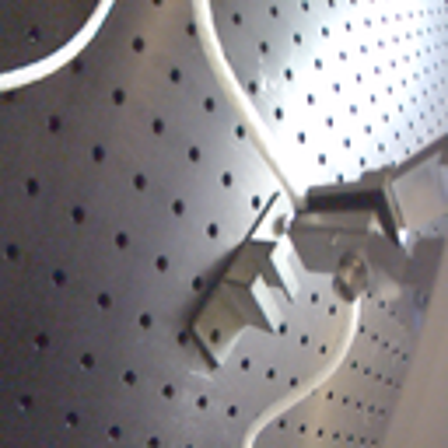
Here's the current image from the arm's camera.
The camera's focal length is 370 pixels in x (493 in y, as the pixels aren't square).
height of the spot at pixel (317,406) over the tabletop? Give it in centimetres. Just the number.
0.0
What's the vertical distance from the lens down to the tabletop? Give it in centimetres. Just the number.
17.8
